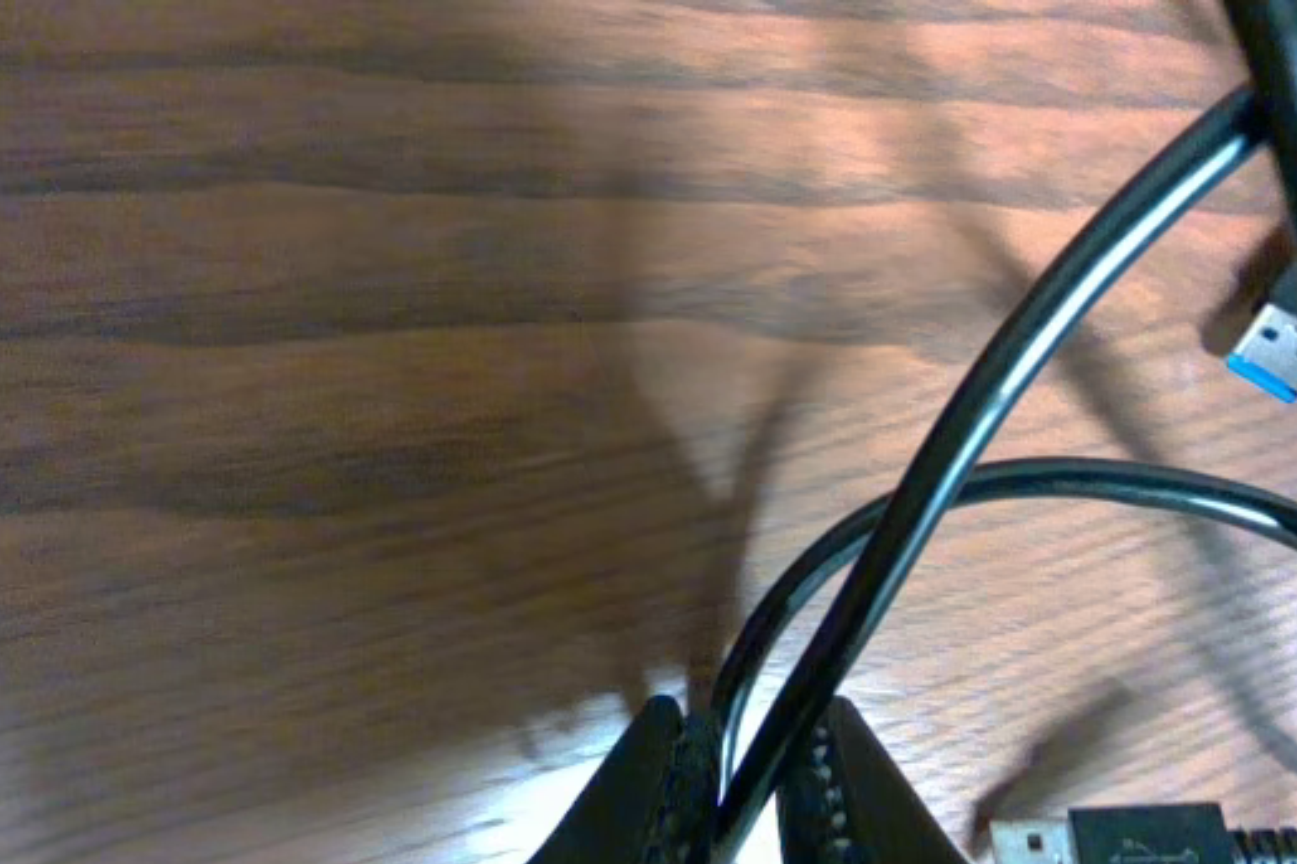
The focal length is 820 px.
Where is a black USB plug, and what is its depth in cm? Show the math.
Pixel: (1134, 855)
Edge pixels: (996, 855), (1232, 855)
Size in pixels = 1232 − 996 = 236 px
Actual size ≈ 3.4 cm
Depth = focal length × actual size / size in pixels = 820 × 3.4 / 236 = 11.8 cm
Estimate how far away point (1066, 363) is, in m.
0.126
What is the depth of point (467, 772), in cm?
10.2
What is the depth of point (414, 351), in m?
0.096
